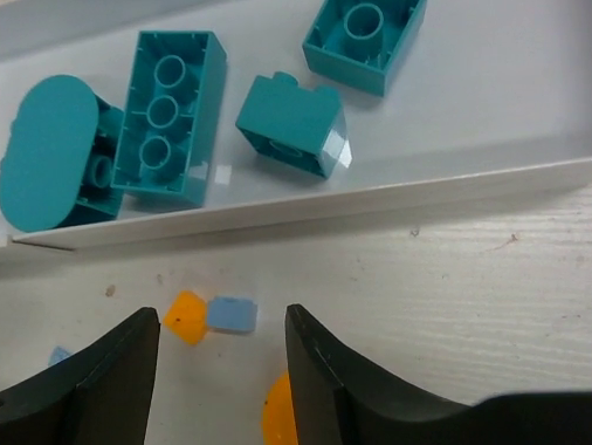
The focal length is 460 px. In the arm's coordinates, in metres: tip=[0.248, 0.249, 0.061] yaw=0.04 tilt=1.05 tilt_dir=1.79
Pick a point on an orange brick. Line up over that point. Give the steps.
Orange brick: pixel (184, 320)
Spot straight below the gripper: (243, 317)
Error right in the picture ≈ -0.027 m
Error up in the picture ≈ 0.000 m
Picture right, in the arm's axes = (cos(yaw), sin(yaw)) = (cos(0.04), sin(0.04)) = (0.999, 0.040)
Picture up, in the arm's axes = (-sin(yaw), cos(yaw)) = (-0.040, 0.999)
Move = error right * picture right + error up * picture up = -0.027 * (0.999, 0.040) + 0.000 * (-0.040, 0.999) = (-0.027, -0.001) m
Goal = tip + move = (0.248, 0.249) + (-0.027, -0.001) = (0.221, 0.248) m
Distance to move = sqrt((-0.027)^2 + (-0.001)^2) = 0.027 m
Lined up already (within 0.02 m)? 0.027 >= 0.02, so no
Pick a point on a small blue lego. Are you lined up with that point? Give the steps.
Small blue lego: pixel (56, 164)
Spot straight below the gripper: (243, 317)
Error right in the picture ≈ -0.066 m
Error up in the picture ≈ 0.059 m
Picture right, in the arm's axes = (cos(yaw), sin(yaw)) = (cos(0.04), sin(0.04)) = (0.999, 0.040)
Picture up, in the arm's axes = (-sin(yaw), cos(yaw)) = (-0.040, 0.999)
Move = error right * picture right + error up * picture up = -0.066 * (0.999, 0.040) + 0.059 * (-0.040, 0.999) = (-0.068, 0.056) m
Goal = tip + move = (0.248, 0.249) + (-0.068, 0.056) = (0.180, 0.305) m
Distance to move = sqrt((-0.068)^2 + 0.056^2) = 0.088 m
Lined up (within 0.02 m)? 0.088 >= 0.02, so no
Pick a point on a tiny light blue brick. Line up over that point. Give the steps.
Tiny light blue brick: pixel (290, 123)
Spot straight below the gripper: (243, 317)
Error right in the picture ≈ 0.025 m
Error up in the picture ≈ 0.062 m
Picture right, in the arm's axes = (cos(yaw), sin(yaw)) = (cos(0.04), sin(0.04)) = (0.999, 0.040)
Picture up, in the arm's axes = (-sin(yaw), cos(yaw)) = (-0.040, 0.999)
Move = error right * picture right + error up * picture up = 0.025 * (0.999, 0.040) + 0.062 * (-0.040, 0.999) = (0.022, 0.063) m
Goal = tip + move = (0.248, 0.249) + (0.022, 0.063) = (0.270, 0.312) m
Distance to move = sqrt(0.022^2 + 0.063^2) = 0.067 m
Lined up already (within 0.02 m)? 0.067 >= 0.02, so no
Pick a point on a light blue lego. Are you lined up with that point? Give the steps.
Light blue lego: pixel (163, 158)
Spot straight below the gripper: (243, 317)
Error right in the picture ≈ -0.031 m
Error up in the picture ≈ 0.064 m
Picture right, in the arm's axes = (cos(yaw), sin(yaw)) = (cos(0.04), sin(0.04)) = (0.999, 0.040)
Picture up, in the arm's axes = (-sin(yaw), cos(yaw)) = (-0.040, 0.999)
Move = error right * picture right + error up * picture up = -0.031 * (0.999, 0.040) + 0.064 * (-0.040, 0.999) = (-0.034, 0.063) m
Goal = tip + move = (0.248, 0.249) + (-0.034, 0.063) = (0.214, 0.312) m
Distance to move = sqrt((-0.034)^2 + 0.063^2) = 0.072 m
Lined up (within 0.02 m)? 0.072 >= 0.02, so no
